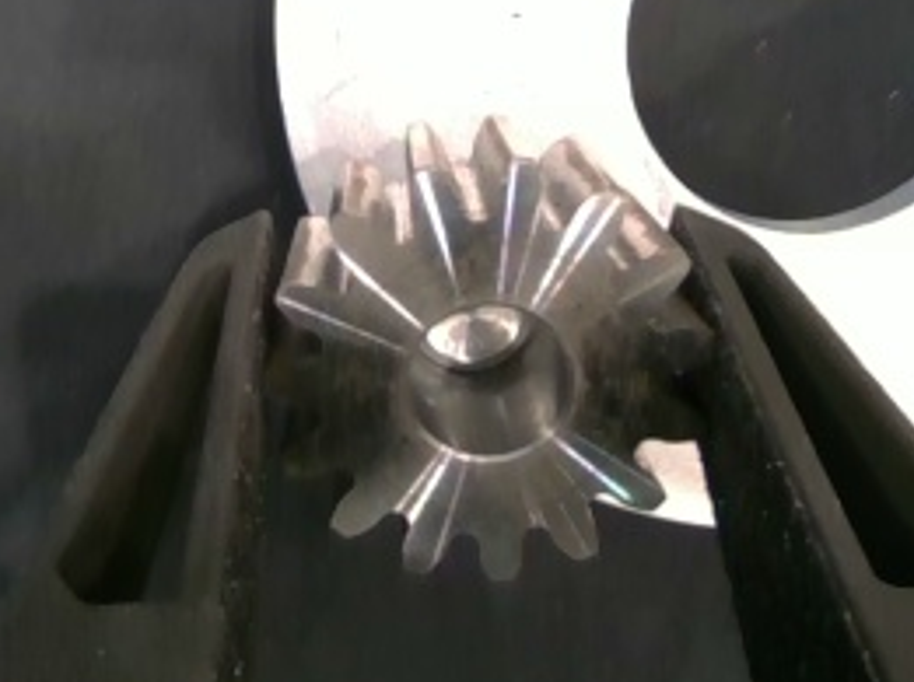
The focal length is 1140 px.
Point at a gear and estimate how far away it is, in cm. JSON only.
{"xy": [485, 271], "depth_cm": 10.6}
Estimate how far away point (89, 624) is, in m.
0.07
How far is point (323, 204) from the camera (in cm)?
14.6
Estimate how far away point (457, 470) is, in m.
0.11
